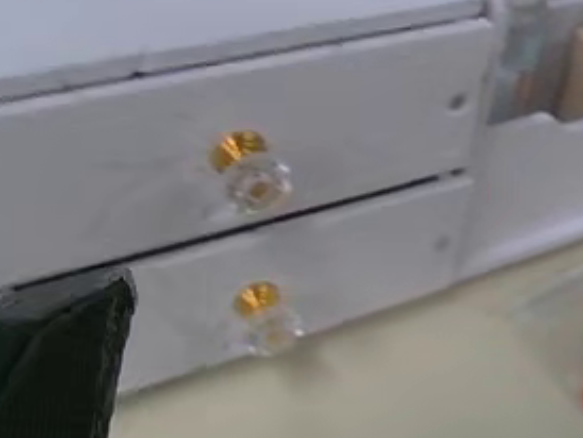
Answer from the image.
Question: Take the knob at pixel (x=245, y=160) as the reference point: in the frame, is the organizer at pixel (x=164, y=58) up or down from it?
Answer: up

Question: Quick one: the knob at pixel (x=245, y=160) wider than 4 cm?
Answer: no

Question: Which lateral direction should the organizer at pixel (x=164, y=58) be displaced in so that it is horizontally centred in the frame, the camera remaining stationary?
Answer: right

